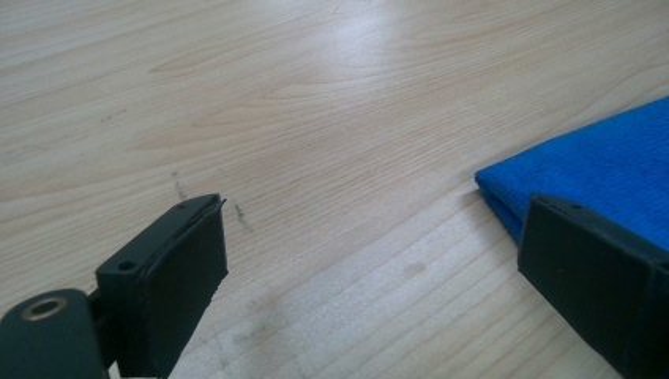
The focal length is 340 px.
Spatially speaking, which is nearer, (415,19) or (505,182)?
(505,182)

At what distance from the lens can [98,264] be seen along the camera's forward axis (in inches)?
5.59

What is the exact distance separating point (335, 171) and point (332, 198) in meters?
0.015

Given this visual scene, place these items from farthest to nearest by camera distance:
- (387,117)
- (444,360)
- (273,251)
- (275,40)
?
1. (275,40)
2. (387,117)
3. (273,251)
4. (444,360)

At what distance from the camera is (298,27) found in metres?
0.229

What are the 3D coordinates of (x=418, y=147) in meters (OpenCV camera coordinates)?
(0.043, -0.022, 0.176)

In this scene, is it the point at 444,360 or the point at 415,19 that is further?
the point at 415,19

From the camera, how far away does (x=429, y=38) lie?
0.736ft

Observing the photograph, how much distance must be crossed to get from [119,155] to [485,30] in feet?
0.774

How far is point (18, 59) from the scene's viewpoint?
21.0 centimetres

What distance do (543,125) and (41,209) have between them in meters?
0.253

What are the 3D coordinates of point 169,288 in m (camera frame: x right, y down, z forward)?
(-0.033, 0.019, 0.067)

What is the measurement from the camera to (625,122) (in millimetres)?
157

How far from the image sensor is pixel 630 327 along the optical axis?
6.3cm

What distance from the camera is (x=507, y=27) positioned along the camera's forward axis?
23.1cm

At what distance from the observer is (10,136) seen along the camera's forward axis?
0.582 ft

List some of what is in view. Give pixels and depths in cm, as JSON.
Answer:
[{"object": "blue cloth", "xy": [600, 169], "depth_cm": 14.3}]

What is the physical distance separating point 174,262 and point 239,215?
0.087m
